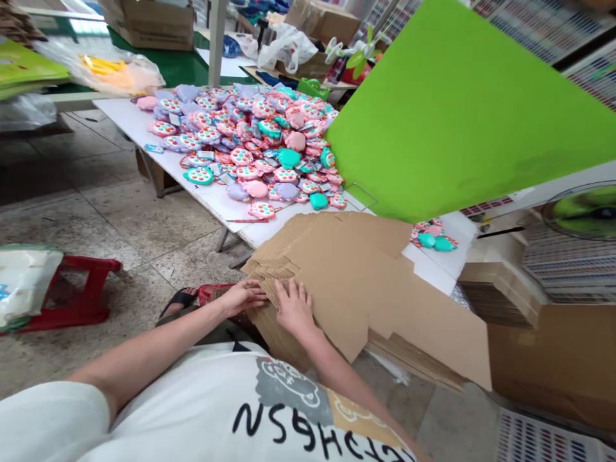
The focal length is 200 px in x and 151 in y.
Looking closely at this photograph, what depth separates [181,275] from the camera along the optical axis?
3.606 ft

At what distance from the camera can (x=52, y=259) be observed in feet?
1.733

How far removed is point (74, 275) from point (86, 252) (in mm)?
164

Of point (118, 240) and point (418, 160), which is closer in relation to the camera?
point (418, 160)

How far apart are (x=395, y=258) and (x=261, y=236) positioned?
531mm

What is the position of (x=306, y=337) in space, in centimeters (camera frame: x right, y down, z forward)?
(-0.6, 27.3, 39.4)

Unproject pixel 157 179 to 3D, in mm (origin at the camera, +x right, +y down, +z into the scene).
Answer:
(-881, -398, 1040)

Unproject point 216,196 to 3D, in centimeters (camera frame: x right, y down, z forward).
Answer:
(-31.6, -15.8, 64.0)

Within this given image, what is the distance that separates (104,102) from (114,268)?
3.324 ft

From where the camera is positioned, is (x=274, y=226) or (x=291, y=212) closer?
(x=274, y=226)

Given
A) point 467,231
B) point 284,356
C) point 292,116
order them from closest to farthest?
point 284,356 → point 292,116 → point 467,231

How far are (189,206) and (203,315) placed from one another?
4.000ft

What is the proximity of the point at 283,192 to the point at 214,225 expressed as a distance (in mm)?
831

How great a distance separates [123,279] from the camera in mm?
979

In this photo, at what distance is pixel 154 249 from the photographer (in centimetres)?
110.4

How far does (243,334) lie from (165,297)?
0.880 meters

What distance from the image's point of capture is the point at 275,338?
0.502 m

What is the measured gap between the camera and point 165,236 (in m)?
1.149

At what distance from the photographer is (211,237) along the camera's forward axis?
1.262 m

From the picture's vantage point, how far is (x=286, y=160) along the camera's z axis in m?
0.714

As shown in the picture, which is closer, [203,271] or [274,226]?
[274,226]

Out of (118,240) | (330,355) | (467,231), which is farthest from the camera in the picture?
(467,231)

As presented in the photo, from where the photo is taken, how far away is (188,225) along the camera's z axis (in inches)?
49.01
